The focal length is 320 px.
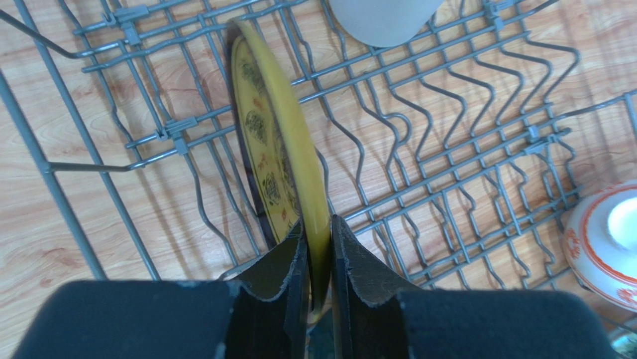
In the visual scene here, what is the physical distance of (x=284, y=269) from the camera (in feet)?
0.273

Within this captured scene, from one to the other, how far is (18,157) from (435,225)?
32.8 centimetres

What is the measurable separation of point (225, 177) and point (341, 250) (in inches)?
6.91

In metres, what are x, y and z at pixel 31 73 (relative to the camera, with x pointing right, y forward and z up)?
(-0.206, 0.226, 0.077)

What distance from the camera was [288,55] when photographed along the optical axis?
260 millimetres

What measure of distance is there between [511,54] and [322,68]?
181 millimetres

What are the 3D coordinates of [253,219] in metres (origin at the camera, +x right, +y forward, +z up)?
(-0.056, 0.259, -0.030)

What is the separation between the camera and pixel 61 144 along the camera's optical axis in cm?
23.1

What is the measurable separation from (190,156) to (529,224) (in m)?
0.314

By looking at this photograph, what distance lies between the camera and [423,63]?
0.283 meters

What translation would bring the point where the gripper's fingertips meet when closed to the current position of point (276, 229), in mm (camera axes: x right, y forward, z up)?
(-30, 66, -12)

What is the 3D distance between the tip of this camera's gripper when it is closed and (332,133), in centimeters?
13.5

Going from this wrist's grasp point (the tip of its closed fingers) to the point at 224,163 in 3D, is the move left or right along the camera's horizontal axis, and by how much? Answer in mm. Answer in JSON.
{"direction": "left", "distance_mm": 76}

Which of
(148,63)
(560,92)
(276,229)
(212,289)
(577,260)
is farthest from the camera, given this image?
(560,92)

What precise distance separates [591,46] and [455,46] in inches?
6.05

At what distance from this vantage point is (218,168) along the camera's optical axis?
25.3cm

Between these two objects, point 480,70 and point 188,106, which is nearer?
point 188,106

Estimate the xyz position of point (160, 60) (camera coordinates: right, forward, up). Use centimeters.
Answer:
(-12.2, 24.2, 9.2)

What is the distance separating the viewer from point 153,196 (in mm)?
244

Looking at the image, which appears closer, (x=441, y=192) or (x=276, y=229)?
(x=276, y=229)

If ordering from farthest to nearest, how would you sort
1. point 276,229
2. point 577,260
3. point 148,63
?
point 577,260 > point 148,63 > point 276,229

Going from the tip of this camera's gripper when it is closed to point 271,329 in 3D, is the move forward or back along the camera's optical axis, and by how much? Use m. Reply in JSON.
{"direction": "back", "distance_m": 0.098}

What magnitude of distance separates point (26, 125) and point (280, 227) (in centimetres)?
13.7

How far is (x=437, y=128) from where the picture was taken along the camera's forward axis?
28.8cm

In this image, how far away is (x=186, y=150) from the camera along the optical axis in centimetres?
24.1

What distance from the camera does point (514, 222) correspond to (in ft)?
0.976
